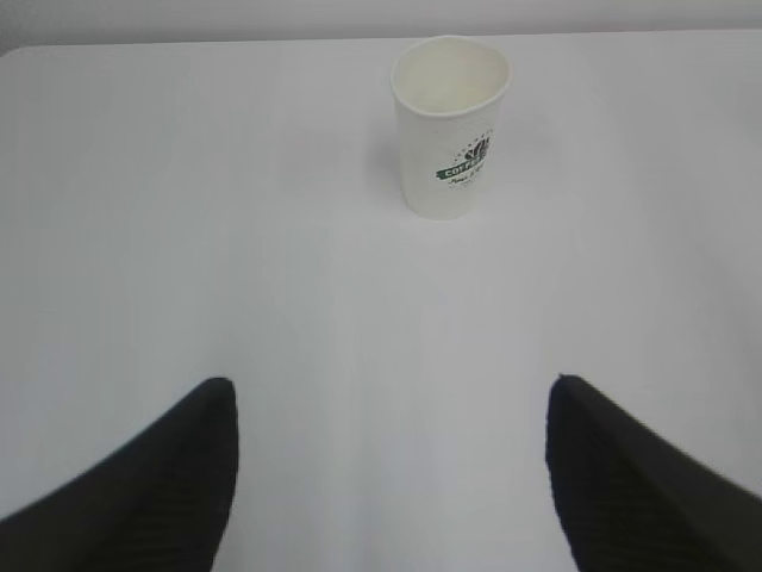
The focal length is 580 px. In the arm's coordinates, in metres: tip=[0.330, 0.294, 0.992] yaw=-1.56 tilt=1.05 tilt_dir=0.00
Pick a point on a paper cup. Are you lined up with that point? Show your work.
Paper cup: pixel (450, 78)
Where the gripper would land if lowered vertically: below the image
Gap right in the image ≈ 0.051 m
Gap up in the image ≈ 0.340 m
Image right, in the arm's axes = (cos(yaw), sin(yaw)) = (cos(-1.56), sin(-1.56)) = (0.011, -1.000)
Image up, in the arm's axes = (-sin(yaw), cos(yaw)) = (1.000, 0.011)
Move = gap right * image right + gap up * image up = 0.051 * (0.011, -1.000) + 0.340 * (1.000, 0.011) = (0.341, -0.047) m
Goal = tip + move = (0.330, 0.294) + (0.341, -0.047) = (0.671, 0.247) m
Distance to move = sqrt(0.341^2 + (-0.047)^2) = 0.344 m
Lined up (within 0.02 m)? 0.344 >= 0.02, so no
